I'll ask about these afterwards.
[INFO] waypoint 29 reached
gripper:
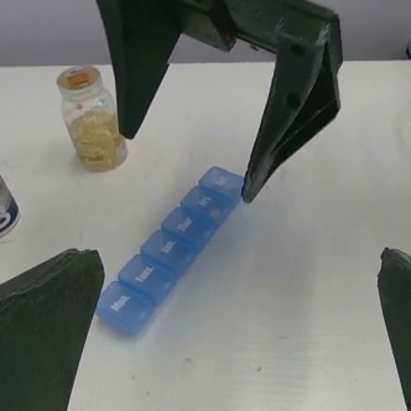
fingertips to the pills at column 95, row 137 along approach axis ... 259 mm.
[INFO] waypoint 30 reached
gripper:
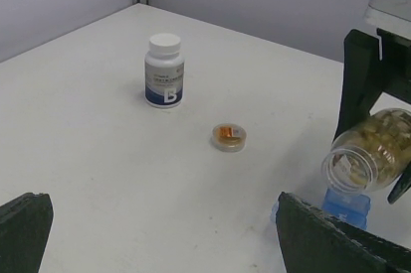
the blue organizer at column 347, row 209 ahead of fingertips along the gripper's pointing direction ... 114 mm.
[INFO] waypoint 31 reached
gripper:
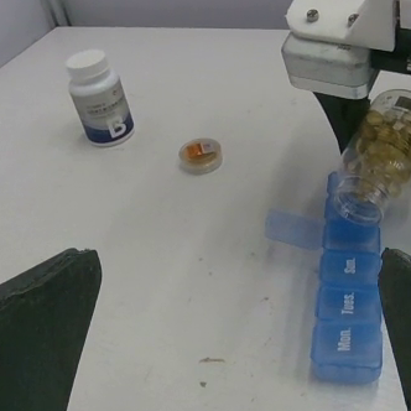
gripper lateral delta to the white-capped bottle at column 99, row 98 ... Left 133 mm.
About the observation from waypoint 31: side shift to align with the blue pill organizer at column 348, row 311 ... Right 68 mm.
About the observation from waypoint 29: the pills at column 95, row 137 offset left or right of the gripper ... Left 135 mm.
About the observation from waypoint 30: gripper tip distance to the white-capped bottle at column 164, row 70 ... 356 mm.
